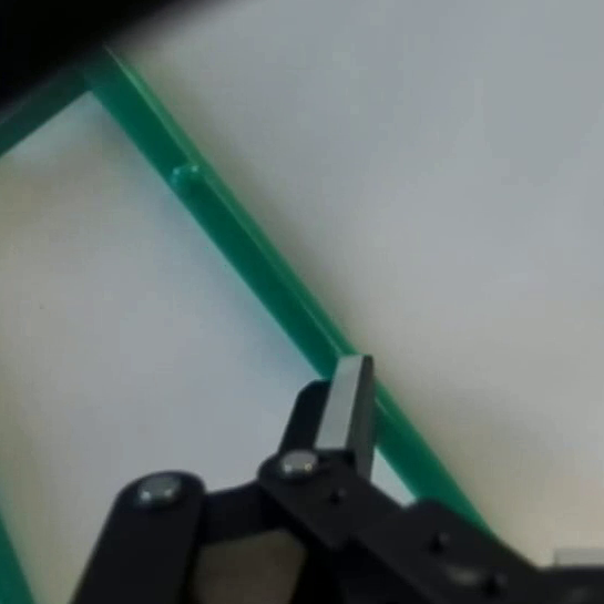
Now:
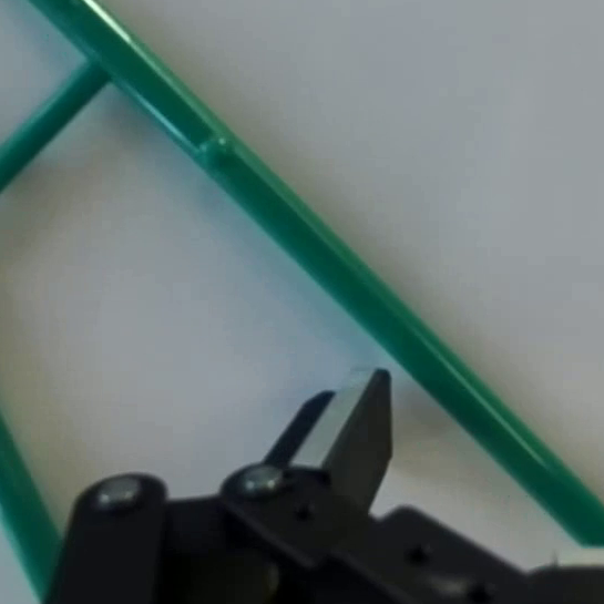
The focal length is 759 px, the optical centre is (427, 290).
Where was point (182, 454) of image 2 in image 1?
[221, 383]
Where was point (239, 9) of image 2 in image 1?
out of view
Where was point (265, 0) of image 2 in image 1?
out of view
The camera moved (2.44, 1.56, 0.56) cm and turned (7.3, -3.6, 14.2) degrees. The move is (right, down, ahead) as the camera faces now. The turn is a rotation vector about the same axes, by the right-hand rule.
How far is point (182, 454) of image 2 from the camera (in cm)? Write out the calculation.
In image 1: (221, 383)
Lens distortion: small
With the camera's turn undone = (221, 383) rotated by (-7.3, 3.6, -14.2) degrees = (307, 523)
Disparity in x = 307 - 182 = 125 px
Pixels from centre = 307 - 427 = -120 px
Depth = (focal length * move right - pixels from centre * move ahead) / disparity = (759 * 2.44 - (-120) * 0.56) / 125 = (1851.96 - (-67.2)) / 125 = 1919.16 / 125 = 15.4 cm
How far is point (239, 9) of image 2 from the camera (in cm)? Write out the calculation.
In image 1: out of view, so can't triangulate
Depth: about 14.6 cm
